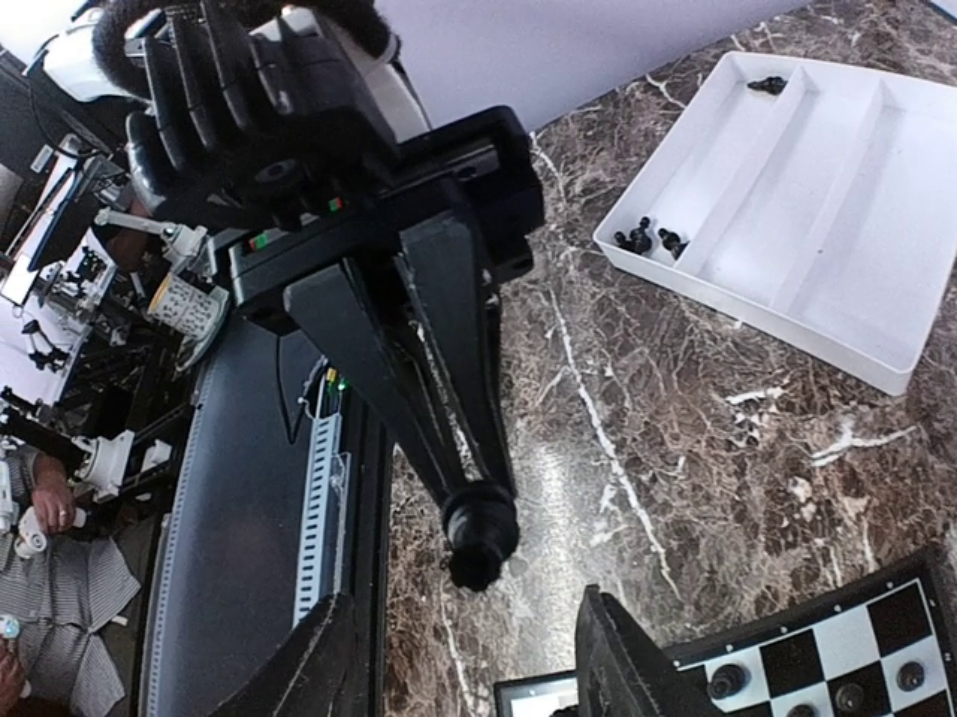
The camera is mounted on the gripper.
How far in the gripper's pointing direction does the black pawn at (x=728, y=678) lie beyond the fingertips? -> 57 mm from the fingertips.
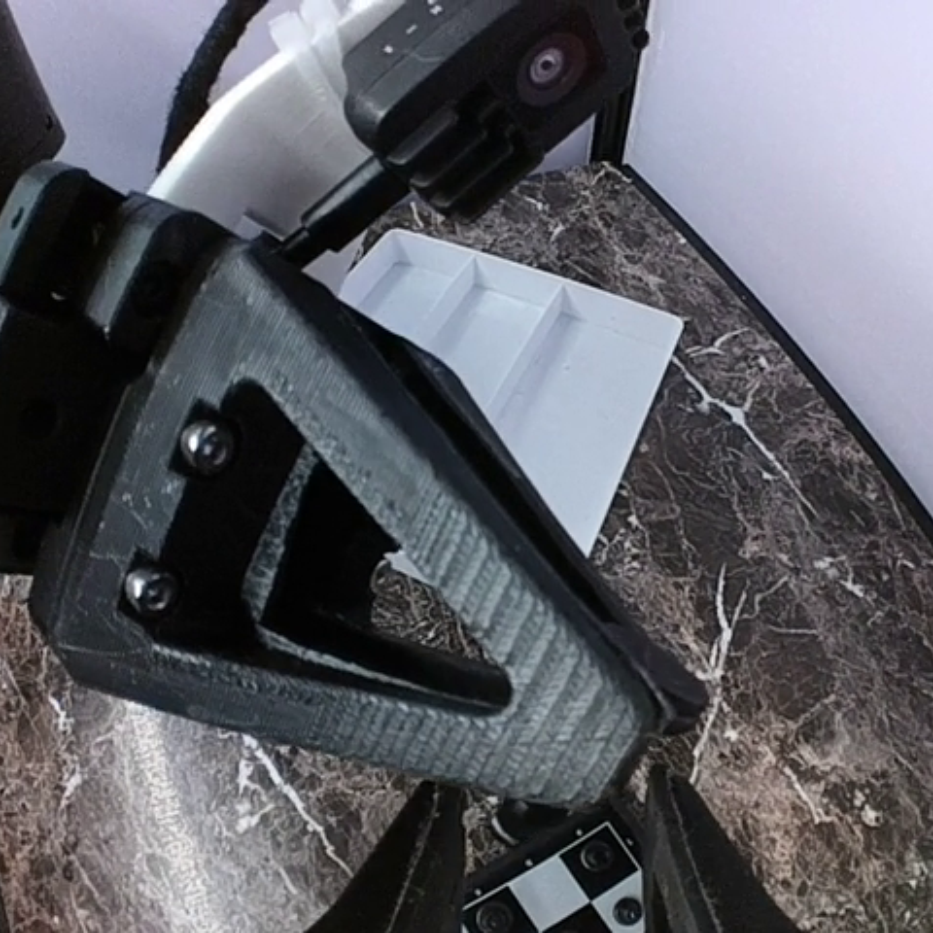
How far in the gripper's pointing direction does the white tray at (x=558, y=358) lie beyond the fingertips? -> 441 mm from the fingertips.
